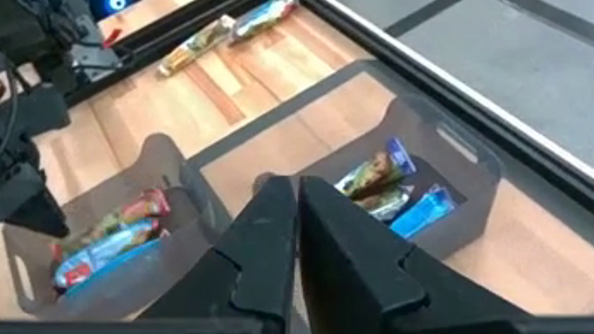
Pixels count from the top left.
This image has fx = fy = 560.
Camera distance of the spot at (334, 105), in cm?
69.3 centimetres
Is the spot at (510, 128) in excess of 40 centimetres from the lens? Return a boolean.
true
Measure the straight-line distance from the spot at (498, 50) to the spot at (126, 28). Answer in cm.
141.6 centimetres
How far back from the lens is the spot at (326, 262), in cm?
8.7 centimetres
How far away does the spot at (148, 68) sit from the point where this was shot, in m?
0.815 metres
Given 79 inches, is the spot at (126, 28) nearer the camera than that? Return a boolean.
true
